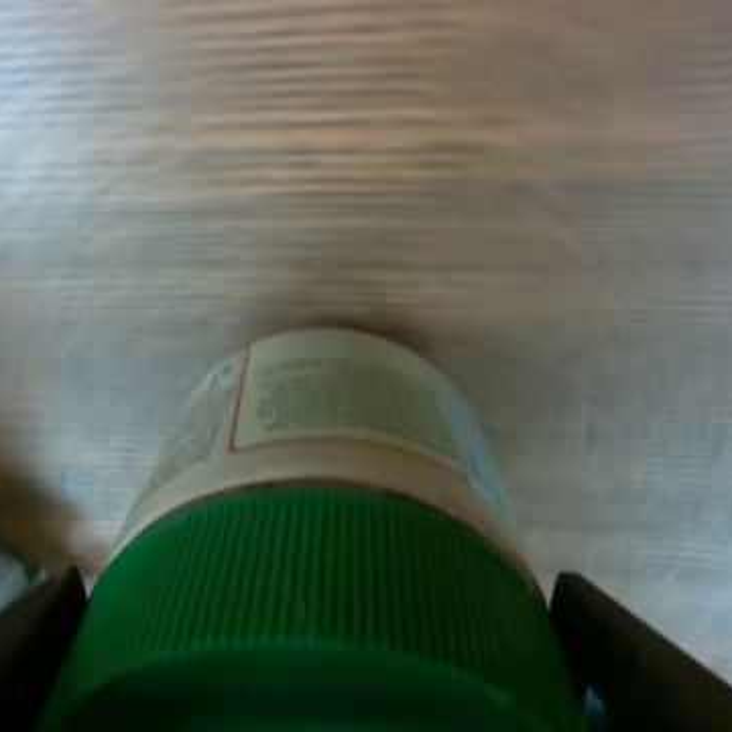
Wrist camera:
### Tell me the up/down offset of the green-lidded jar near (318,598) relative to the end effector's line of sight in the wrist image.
2.4 cm up

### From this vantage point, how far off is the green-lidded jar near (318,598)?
6.3 cm

